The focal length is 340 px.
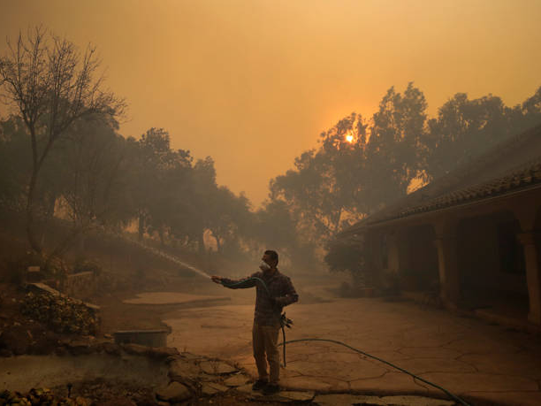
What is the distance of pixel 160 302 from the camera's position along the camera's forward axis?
13.9 meters

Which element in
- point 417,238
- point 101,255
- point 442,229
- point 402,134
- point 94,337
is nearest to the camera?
point 94,337

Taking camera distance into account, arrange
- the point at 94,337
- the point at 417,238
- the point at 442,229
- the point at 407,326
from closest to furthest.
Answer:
the point at 94,337
the point at 407,326
the point at 442,229
the point at 417,238

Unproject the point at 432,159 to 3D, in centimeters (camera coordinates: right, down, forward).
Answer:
(1710, -456, 3582)

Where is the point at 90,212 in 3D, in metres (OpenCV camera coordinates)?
(-7.48, 0.40, 14.56)

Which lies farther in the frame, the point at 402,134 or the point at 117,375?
the point at 402,134

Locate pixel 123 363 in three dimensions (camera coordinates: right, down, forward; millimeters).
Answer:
(-2344, 2567, 5567)

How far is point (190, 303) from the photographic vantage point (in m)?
14.0

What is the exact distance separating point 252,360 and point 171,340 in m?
2.48

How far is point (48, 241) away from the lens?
22.2m

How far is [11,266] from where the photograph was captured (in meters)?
9.57

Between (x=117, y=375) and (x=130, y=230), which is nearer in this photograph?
(x=117, y=375)

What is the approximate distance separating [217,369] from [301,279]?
27815 mm

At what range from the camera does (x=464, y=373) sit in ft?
15.4

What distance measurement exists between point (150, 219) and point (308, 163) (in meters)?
20.4

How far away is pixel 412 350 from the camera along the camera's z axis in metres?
6.00

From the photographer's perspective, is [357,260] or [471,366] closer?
[471,366]

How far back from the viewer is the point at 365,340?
6837mm

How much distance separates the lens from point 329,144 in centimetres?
4045

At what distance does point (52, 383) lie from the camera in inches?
209

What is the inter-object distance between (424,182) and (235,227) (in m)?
25.7

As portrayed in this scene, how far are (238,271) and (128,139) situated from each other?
2502cm

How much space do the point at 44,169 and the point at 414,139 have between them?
109 ft
